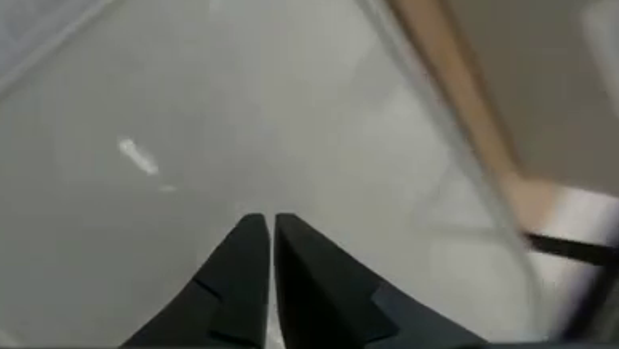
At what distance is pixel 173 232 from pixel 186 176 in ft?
0.073

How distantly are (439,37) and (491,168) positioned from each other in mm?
68

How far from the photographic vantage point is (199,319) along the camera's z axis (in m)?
0.064

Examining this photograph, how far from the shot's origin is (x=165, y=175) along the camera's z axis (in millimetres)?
195

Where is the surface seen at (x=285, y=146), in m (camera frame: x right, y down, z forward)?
(-0.011, -0.012, 0.226)

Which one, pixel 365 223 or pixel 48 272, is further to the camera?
pixel 365 223

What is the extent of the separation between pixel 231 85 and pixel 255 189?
4.4cm

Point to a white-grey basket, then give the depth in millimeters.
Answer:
(187, 143), 200 millimeters

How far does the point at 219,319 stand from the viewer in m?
0.064

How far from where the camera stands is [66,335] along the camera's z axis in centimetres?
17.6

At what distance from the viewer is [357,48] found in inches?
9.38

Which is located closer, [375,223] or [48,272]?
[48,272]

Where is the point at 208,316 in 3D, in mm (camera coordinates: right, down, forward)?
(-13, 18, 65)

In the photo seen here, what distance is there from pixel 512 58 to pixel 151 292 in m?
0.166

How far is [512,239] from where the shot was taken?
11.71 inches

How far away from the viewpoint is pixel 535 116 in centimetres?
22.6

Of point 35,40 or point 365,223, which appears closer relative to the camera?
point 35,40

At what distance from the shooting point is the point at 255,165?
0.218 m
